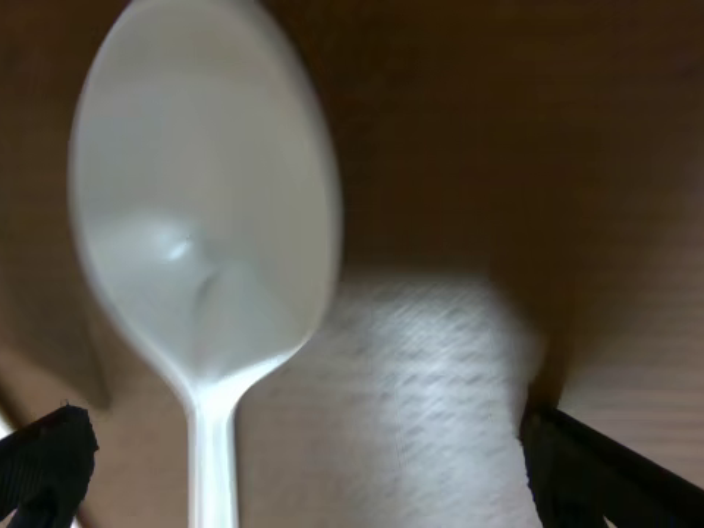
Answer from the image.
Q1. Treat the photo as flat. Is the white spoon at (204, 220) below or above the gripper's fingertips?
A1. above

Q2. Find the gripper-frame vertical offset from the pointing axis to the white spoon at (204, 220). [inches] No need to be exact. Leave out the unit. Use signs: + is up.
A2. 2

